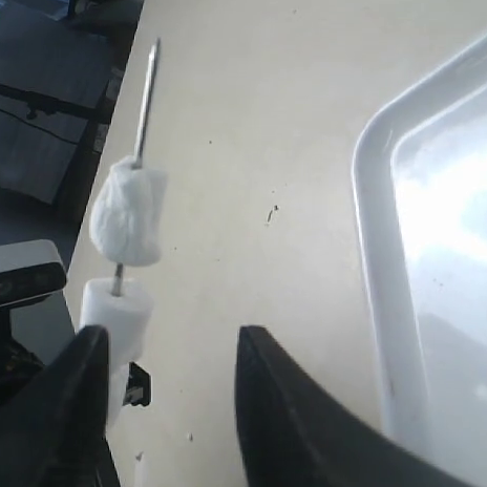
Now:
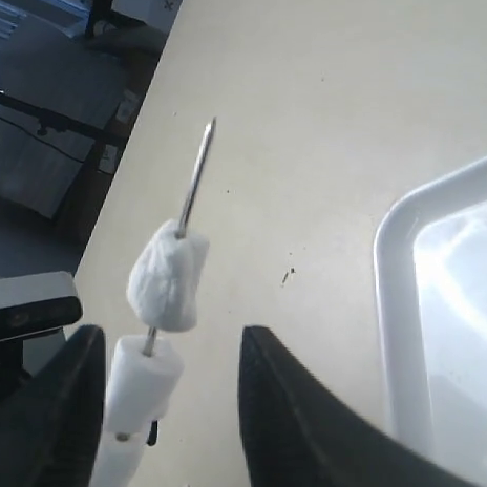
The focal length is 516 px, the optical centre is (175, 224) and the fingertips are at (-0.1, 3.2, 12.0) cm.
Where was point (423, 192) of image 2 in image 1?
[397, 103]
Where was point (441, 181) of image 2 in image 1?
[414, 87]
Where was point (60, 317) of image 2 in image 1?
[45, 284]
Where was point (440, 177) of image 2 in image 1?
[412, 85]
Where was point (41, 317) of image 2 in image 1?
[25, 285]
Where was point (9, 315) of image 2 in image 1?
out of view
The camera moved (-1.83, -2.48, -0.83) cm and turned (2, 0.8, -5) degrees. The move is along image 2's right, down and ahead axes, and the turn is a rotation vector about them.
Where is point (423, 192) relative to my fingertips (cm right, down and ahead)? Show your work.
Match in image 1: (397, 103)
Lens distortion: small
Without the rotation = (397, 103) rotated by (-2, -0.8, 5) degrees = (396, 142)
Parallax in y = 142 − 192 = -50 px
Pixels from centre = 142 − 224 = -82 px
Depth = (focal length × move down − pixels from centre × move ahead) / parallax = (516 × (-2.48) − (-82) × (-0.83)) / (-50) = (-1279.68 − 68.06) / (-50) = -1347.74 / (-50) = 27.0 cm
Right of the camera ≈ 12.8 cm
Down from the camera ≈ -1.7 cm
From the fingertips = (right, down, depth) − fingertips = (12.8, -1.7, 27.0) − (-0.1, 3.2, 12.0) = (12.9, -4.9, 15.0) cm
Between the fingers? no
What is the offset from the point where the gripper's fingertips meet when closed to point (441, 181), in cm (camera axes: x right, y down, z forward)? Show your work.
Match in image 1: (414, 87)
Lens distortion: small
Without the rotation = (414, 87) rotated by (-2, -0.8, 5) degrees = (414, 128)
Parallax in y = 128 − 181 = -53 px
Pixels from centre = 128 − 224 = -96 px
Depth = (focal length × move down − pixels from centre × move ahead) / parallax = (516 × (-2.48) − (-96) × (-0.83)) / (-53) = (-1279.68 − 79.68) / (-53) = -1359.36 / (-53) = 25.6 cm
Right of the camera ≈ 13.0 cm
Down from the camera ≈ -2.2 cm
From the fingertips = (right, down, depth) − fingertips = (13.0, -2.2, 25.6) − (-0.1, 3.2, 12.0) = (13.1, -5.4, 13.6) cm
Between the fingers? no
